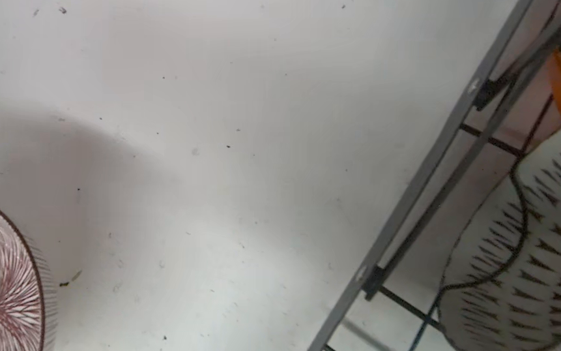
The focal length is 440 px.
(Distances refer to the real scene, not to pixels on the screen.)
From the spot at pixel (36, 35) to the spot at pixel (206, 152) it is 6.6 inches.
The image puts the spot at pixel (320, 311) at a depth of 10.0 inches.
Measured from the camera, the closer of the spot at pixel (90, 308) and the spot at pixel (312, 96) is the spot at pixel (90, 308).
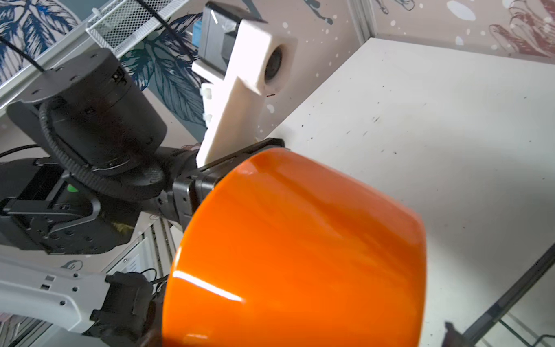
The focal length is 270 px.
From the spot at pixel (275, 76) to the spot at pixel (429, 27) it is 24.7 inches.
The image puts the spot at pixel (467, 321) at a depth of 11.1 inches.
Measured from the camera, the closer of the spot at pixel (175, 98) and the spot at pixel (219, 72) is the spot at pixel (219, 72).
